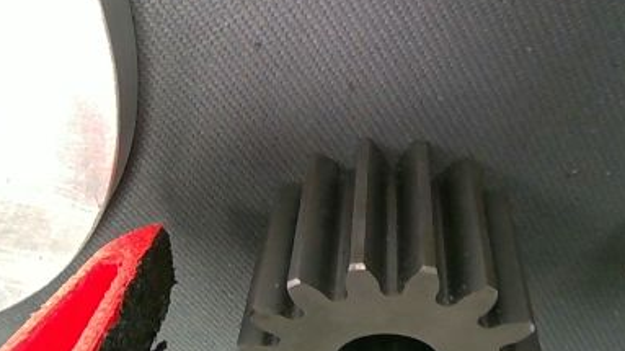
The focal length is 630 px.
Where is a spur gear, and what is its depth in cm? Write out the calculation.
Location: (387, 322)
Edges: (259, 258), (532, 322)
Span in the image = √((532 − 259)² + (322 − 258)²) = 280 px
Physical span ≈ 3.6 cm
Depth = focal length × physical span / span in the image = 630 × 3.6 / 280 = 8.1 cm
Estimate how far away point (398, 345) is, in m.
0.09
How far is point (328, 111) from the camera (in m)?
0.09
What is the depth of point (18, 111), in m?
0.09
